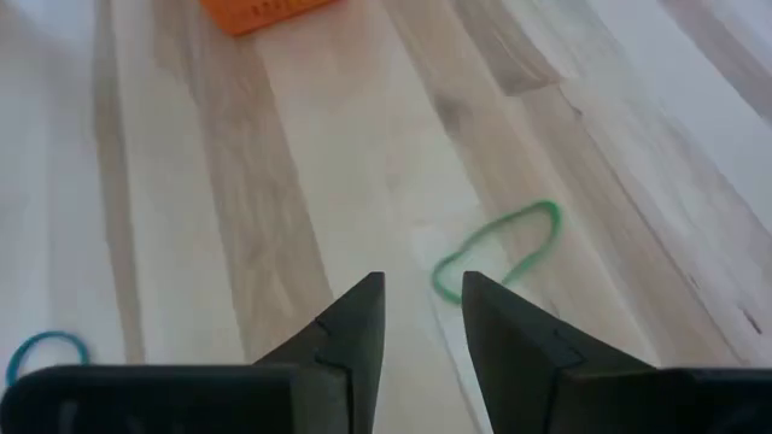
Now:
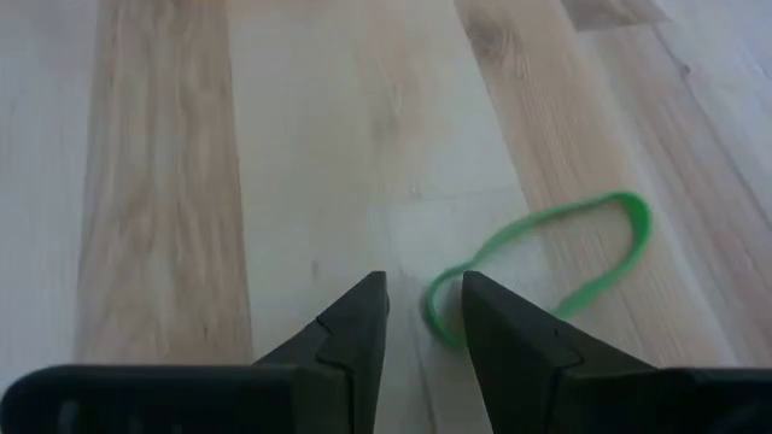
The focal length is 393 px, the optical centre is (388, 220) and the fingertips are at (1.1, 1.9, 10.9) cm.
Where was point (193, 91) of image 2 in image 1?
[272, 177]
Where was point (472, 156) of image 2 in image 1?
[449, 191]
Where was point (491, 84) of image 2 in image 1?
[455, 143]
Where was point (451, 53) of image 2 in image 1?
[425, 125]
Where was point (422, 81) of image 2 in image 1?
[411, 147]
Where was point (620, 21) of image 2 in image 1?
[534, 85]
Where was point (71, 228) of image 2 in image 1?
[223, 271]
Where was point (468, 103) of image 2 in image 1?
[442, 156]
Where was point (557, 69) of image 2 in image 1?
[496, 124]
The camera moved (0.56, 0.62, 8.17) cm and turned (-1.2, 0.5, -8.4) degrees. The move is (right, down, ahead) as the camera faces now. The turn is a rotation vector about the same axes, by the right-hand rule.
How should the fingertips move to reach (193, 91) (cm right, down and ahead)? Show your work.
Same point in image 1: (272, 177)
Lens distortion: small
Corrected for the turn = (272, 177) rotated by (1.2, -0.5, 8.4) degrees = (276, 152)
Disparity in x = 276 - 193 = 83 px
Pixels from centre = 276 - 388 = -112 px
Depth = (focal length * move right - pixels from centre * move ahead) / disparity = (393 * 0.56 - (-112) * 8.17) / 83 = (220.08 - (-915.04)) / 83 = 1135.12 / 83 = 13.7 cm
Right of the camera = (x - centre x) * depth / focal length = (193 - 388) * 13.7 / 393 = -6.8 cm
Down from the camera = (y - centre y) * depth / focal length = (91 - 220) * 13.7 / 393 = -4.5 cm
Offset = (right, down, depth) - fingertips = (-6.8, -4.5, 13.7) - (1.1, 1.9, 10.9) = (-7.9, -6.4, 2.8) cm
If I closed now, would that point be between the fingertips? no
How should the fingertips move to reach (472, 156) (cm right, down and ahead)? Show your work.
Same point in image 1: (449, 191)
Lens distortion: small
Corrected for the turn = (449, 191) rotated by (1.2, -0.5, 8.4) degrees = (450, 192)
Disparity in y = 192 - 156 = 36 px
Pixels from centre = 192 - 220 = -28 px
Depth = (focal length * move down - pixels from centre * move ahead) / disparity = (393 * 0.62 - (-28) * 8.17) / 36 = (243.66 - (-228.76)) / 36 = 472.42 / 36 = 13.1 cm
Right of the camera = (x - centre x) * depth / focal length = (472 - 388) * 13.1 / 393 = 2.8 cm
Down from the camera = (y - centre y) * depth / focal length = (156 - 220) * 13.1 / 393 = -2.1 cm
Offset = (right, down, depth) - fingertips = (2.8, -2.1, 13.1) - (1.1, 1.9, 10.9) = (1.7, -4.0, 2.2) cm
If I closed now, would that point be between the fingertips? no
